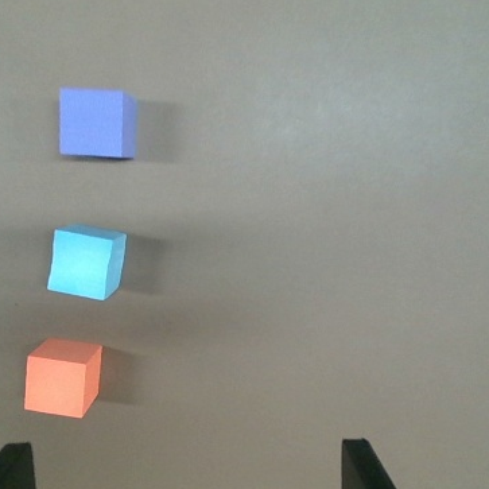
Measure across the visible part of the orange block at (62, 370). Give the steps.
Real size: about 7.9 cm
Edges: (57, 414), (67, 341)
Apparent size = sqrt((67 - 57)^2 + (414 - 341)^2) = 74 px
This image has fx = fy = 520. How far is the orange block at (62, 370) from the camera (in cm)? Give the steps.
Depth = focal length * real size / apparent size = 520 * 7.9 / 74 = 55.5 cm
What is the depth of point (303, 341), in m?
0.575
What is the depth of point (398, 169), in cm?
53.5
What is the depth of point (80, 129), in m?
0.486
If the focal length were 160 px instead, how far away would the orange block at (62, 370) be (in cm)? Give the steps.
Depth = focal length * real size / apparent size = 160 * 7.9 / 74 = 17.1 cm
